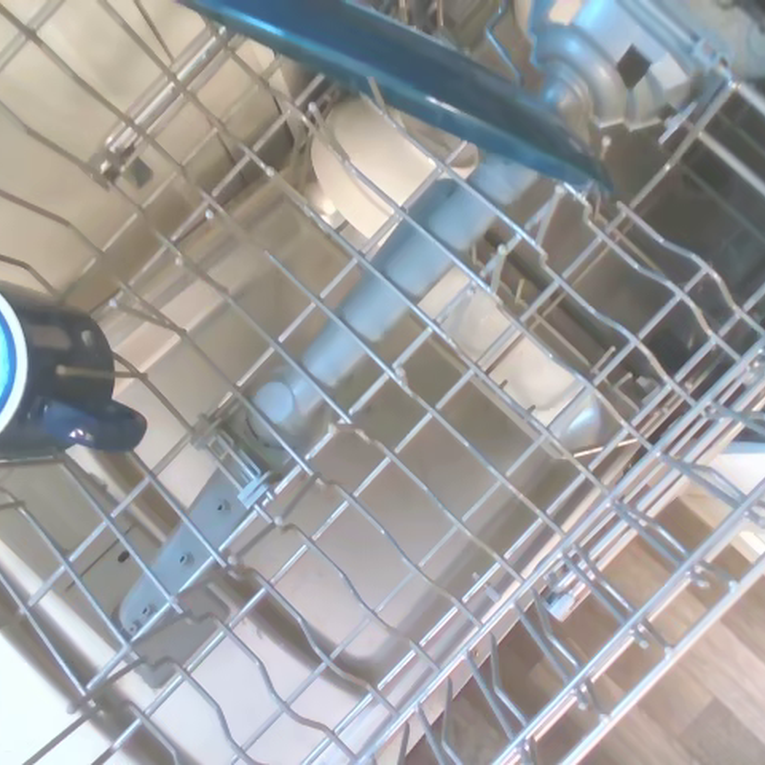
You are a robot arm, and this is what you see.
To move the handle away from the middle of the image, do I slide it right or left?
left
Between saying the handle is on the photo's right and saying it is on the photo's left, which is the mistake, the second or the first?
the first
